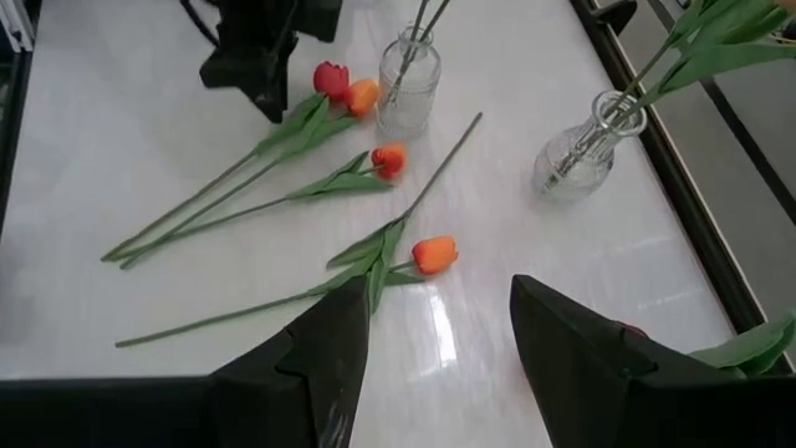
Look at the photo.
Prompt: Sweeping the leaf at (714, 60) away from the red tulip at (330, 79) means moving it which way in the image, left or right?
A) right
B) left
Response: A

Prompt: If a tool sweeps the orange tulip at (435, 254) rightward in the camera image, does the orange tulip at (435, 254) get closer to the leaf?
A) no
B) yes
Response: B

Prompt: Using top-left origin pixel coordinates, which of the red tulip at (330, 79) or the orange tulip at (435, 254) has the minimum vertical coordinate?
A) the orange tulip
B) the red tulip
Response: B

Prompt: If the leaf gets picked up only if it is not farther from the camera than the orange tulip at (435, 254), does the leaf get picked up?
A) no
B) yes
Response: B

